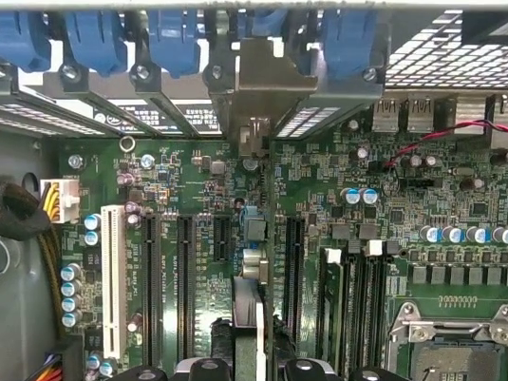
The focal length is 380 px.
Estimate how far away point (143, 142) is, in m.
0.211
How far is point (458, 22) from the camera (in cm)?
10.0
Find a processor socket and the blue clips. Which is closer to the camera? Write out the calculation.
Processor socket: at (455, 354), depth ≈ 21.5 cm
Blue clips: at (173, 35), depth ≈ 8.7 cm
Comparison: 8.7 < 21.5
Answer: blue clips
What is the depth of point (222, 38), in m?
0.098
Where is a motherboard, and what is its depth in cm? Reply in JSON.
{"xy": [206, 173], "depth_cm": 21.2}
